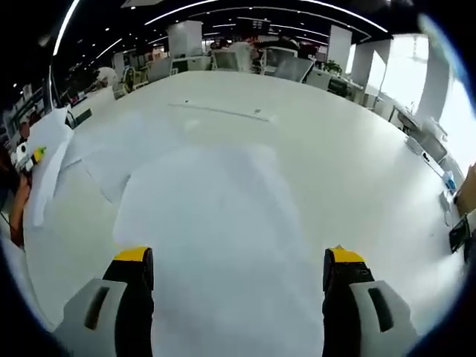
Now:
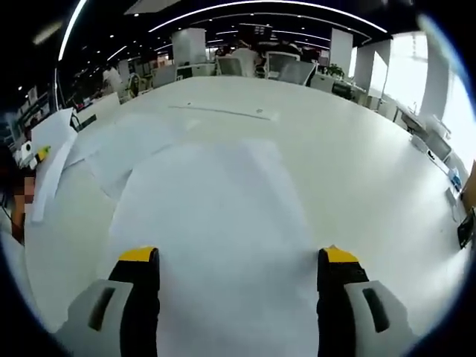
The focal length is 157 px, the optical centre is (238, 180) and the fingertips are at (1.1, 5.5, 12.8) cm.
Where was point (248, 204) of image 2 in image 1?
[247, 208]
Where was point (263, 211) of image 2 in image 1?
[261, 215]
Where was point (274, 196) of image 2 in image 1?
[271, 201]
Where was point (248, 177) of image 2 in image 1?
[247, 182]
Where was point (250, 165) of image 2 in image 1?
[248, 170]
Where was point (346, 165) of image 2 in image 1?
[341, 169]
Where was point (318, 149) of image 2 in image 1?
[315, 153]
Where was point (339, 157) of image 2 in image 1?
[335, 161]
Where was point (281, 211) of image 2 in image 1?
[278, 215]
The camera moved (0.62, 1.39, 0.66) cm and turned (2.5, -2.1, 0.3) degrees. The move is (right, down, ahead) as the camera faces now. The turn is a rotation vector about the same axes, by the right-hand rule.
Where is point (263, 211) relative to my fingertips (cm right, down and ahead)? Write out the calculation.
Match in image 1: (261, 215)
Lens distortion: too large to triangulate
Estimated depth ≈ 14.6 cm
Right of the camera = (x − centre x) × depth / focal length = (263 − 238) × 14.6 / 157 = 2.3 cm
Down from the camera = (y − centre y) × depth / focal length = (211 − 180) × 14.6 / 157 = 2.9 cm
Offset = (right, down, depth) − fingertips = (2.3, 2.9, 14.6) − (1.1, 5.5, 12.8) = (1.2, -2.6, 1.8) cm
Would closing now pinch that exact spot? no
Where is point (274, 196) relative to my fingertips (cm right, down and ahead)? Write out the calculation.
Match in image 1: (271, 201)
Lens distortion: small
With the camera's turn undone = (271, 201) rotated by (-2.5, 2.1, -0.3) degrees = (277, 208)
Parallax in y = 208 − 196 = 12 px
Pixels from centre = 208 − 180 = 28 px
Depth = (focal length × move down − pixels from centre × move ahead) / parallax = (157 × 1.39 − 28 × 0.66) / 12 = (218.23 − 18.48) / 12 = 199.75 / 12 = 16.6 cm
Right of the camera = (x − centre x) × depth / focal length = (274 − 238) × 16.6 / 157 = 3.8 cm
Down from the camera = (y − centre y) × depth / focal length = (196 − 180) × 16.6 / 157 = 1.7 cm
Offset = (right, down, depth) − fingertips = (3.8, 1.7, 16.6) − (1.1, 5.5, 12.8) = (2.7, -3.8, 3.8) cm
Would closing now pinch that exact spot? no
